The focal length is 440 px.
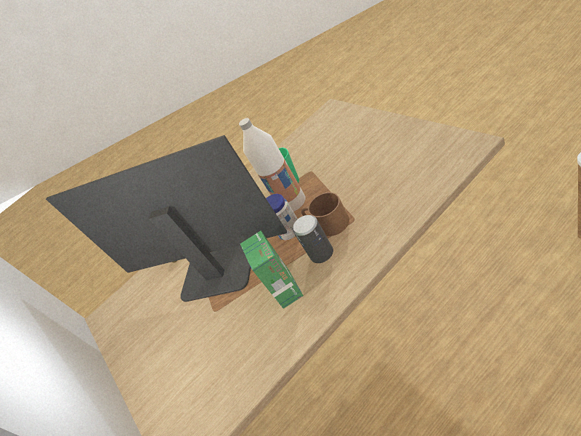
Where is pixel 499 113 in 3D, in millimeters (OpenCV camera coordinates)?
(1239, -619, 2631)

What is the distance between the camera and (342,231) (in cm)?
118.5

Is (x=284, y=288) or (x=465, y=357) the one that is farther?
(x=465, y=357)

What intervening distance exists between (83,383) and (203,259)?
401 mm

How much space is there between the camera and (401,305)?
2045mm

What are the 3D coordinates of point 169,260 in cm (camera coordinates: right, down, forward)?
(-34.2, 12.0, 125.4)

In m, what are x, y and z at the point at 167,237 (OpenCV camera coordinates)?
(-0.317, 0.049, 1.140)

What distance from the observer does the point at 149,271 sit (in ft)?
4.681

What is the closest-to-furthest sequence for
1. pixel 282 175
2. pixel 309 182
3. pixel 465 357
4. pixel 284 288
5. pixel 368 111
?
pixel 284 288 → pixel 282 175 → pixel 309 182 → pixel 368 111 → pixel 465 357

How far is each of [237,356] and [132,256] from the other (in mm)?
435

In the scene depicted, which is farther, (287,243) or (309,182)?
(309,182)

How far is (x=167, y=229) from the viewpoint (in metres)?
1.117

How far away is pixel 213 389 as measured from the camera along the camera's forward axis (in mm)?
1021

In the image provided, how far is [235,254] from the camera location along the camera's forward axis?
1.288m

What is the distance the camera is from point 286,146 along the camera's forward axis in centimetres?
158.5

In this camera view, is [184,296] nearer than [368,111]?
Yes

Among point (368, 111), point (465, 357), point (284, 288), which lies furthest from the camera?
point (465, 357)

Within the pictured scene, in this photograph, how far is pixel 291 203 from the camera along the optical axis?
1.304m

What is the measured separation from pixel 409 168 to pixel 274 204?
1.297 ft

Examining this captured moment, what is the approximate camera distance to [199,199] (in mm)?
1071

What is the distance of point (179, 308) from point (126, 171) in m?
0.434

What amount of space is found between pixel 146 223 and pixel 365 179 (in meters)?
0.622

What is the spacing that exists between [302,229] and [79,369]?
0.614 m
